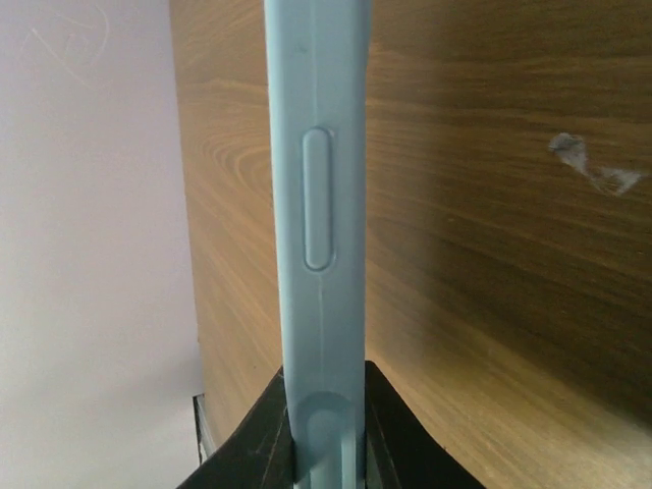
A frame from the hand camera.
<question>Point to a light blue phone case, then give the depth in cm.</question>
<answer>column 318, row 153, 4.9 cm</answer>
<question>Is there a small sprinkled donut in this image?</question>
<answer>No</answer>
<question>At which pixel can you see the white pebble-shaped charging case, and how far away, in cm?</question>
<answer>Not found</answer>
